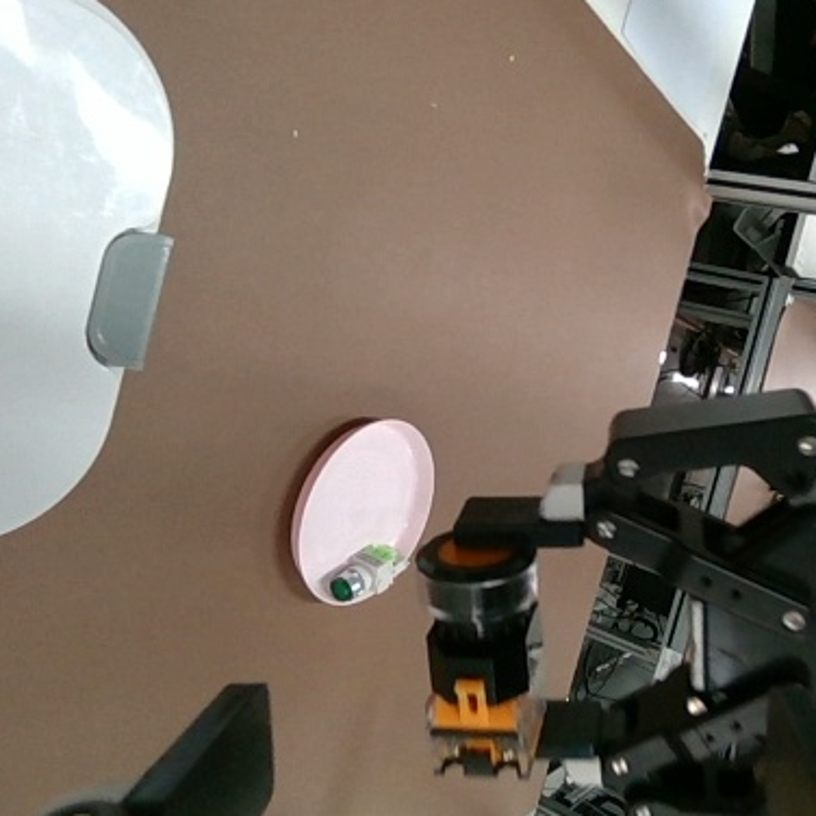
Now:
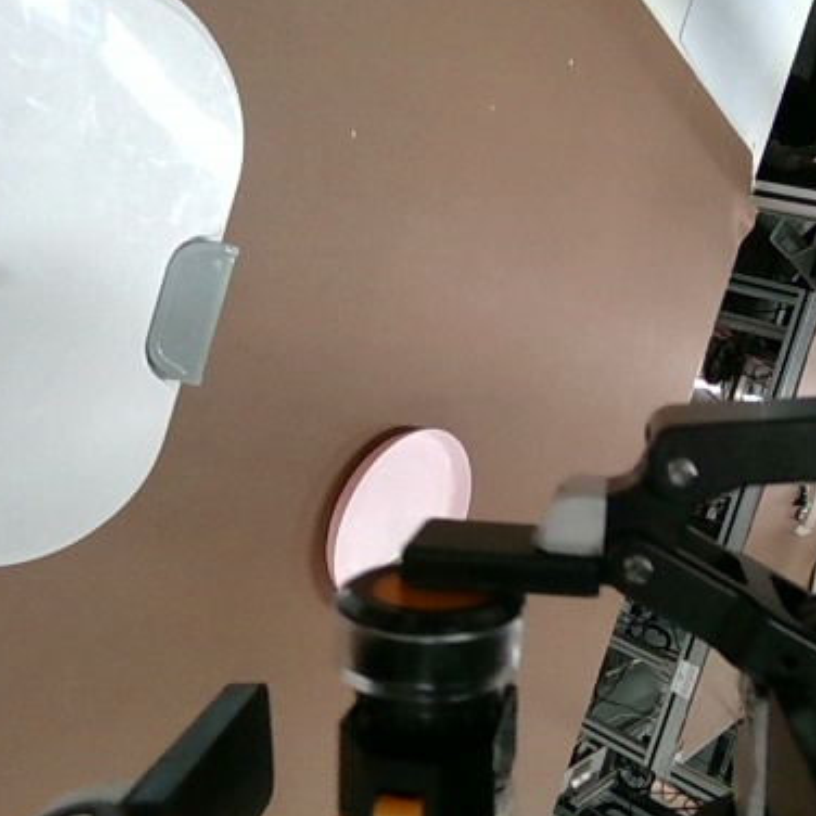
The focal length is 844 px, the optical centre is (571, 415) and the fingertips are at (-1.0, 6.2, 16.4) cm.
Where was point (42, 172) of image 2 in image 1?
out of view
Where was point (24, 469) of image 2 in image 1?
out of view
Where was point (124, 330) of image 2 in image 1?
[63, 318]
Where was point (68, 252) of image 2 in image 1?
[3, 244]
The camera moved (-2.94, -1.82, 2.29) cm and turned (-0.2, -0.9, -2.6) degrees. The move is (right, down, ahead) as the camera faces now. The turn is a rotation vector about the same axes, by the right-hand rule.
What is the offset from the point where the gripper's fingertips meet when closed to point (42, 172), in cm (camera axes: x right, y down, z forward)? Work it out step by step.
Same point in image 1: out of view, so can't triangulate
Depth by eye ≈ 29.8 cm
Right of the camera ≈ -18.9 cm
Down from the camera ≈ -8.7 cm
Offset = (right, down, depth) - fingertips = (-18.9, -8.7, 29.8) - (-1.0, 6.2, 16.4) = (-17.9, -14.9, 13.4) cm
If I closed now, would that point be between the fingertips? no
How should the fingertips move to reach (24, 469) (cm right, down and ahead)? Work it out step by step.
Same point in image 1: out of view, so can't triangulate
Depth by eye ≈ 32.3 cm
Right of the camera ≈ -21.2 cm
Down from the camera ≈ 2.1 cm
Offset = (right, down, depth) - fingertips = (-21.2, 2.1, 32.3) - (-1.0, 6.2, 16.4) = (-20.2, -4.1, 15.9) cm
If I closed now, would that point be between the fingertips? no
